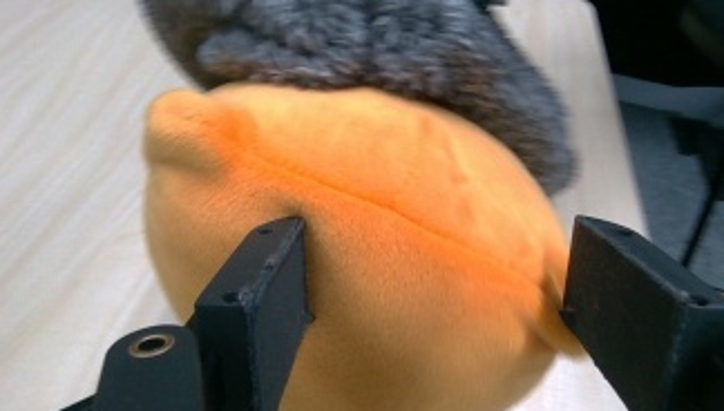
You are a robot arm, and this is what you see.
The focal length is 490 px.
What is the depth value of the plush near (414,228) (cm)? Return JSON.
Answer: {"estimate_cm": 11.0}
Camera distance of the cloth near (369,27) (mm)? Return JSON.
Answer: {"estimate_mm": 124}
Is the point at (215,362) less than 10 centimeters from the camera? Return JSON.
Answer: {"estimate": true}
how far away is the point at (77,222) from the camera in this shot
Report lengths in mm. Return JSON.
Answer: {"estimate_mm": 242}
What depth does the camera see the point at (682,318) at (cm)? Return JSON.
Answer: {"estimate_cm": 6.6}
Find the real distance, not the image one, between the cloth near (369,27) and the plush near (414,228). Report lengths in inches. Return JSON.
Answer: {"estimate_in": 2.1}
